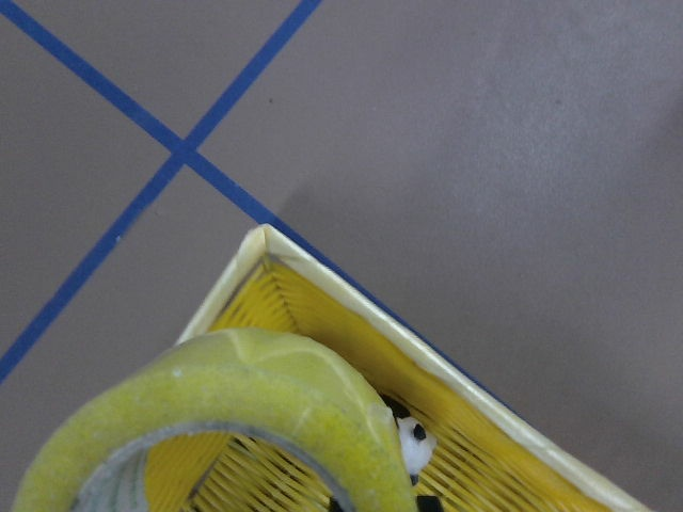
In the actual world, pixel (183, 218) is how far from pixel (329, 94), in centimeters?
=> Approximately 13.5 centimeters
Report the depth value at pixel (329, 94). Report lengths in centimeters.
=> Approximately 35.2 centimeters
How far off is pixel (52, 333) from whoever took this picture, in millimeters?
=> Approximately 325 millimeters
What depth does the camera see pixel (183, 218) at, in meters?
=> Approximately 0.337 meters
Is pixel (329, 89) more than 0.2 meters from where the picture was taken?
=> Yes
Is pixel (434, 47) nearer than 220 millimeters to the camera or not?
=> No
